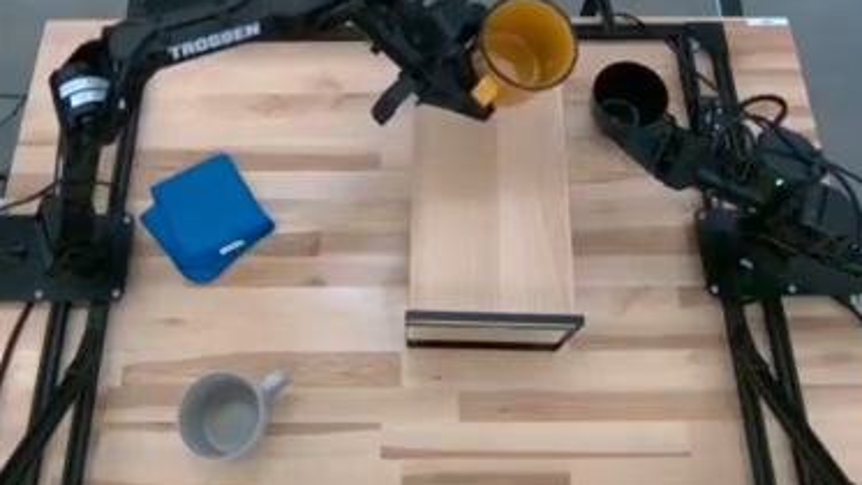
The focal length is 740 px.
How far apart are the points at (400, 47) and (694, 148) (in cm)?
33.5
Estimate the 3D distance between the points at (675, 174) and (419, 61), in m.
0.305
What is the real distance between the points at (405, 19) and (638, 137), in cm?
32.0
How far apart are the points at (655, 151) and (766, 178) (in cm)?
12.0
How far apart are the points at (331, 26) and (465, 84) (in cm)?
16.0
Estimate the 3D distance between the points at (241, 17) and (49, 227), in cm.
40.6
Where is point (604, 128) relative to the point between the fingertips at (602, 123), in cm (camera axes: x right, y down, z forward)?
0.1, 0.6, -0.8
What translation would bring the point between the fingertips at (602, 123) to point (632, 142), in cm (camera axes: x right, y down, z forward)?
3.0, 2.2, -2.0
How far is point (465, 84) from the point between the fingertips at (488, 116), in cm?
4.3
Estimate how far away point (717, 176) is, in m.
0.856
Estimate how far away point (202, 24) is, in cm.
71.1
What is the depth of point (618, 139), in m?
0.884
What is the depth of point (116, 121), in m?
0.717
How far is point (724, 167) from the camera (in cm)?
85.5
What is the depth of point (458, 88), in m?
0.784
